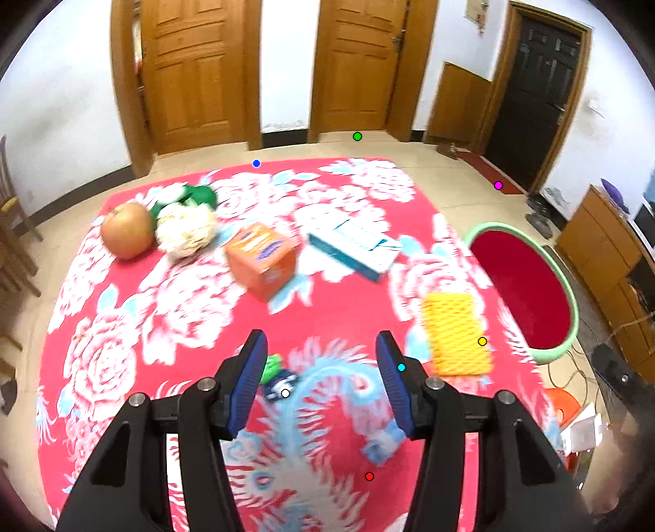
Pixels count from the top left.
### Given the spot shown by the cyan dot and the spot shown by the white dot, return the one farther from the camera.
spot shown by the white dot

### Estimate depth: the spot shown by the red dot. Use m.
0.132

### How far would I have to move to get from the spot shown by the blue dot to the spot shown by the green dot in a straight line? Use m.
1.892

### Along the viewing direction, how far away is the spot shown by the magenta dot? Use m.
1.774

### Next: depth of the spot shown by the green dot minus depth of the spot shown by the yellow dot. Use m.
1.763

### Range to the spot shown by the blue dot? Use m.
0.392

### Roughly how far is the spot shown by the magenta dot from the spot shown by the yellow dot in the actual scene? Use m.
2.286

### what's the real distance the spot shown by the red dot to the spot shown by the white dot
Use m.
0.089

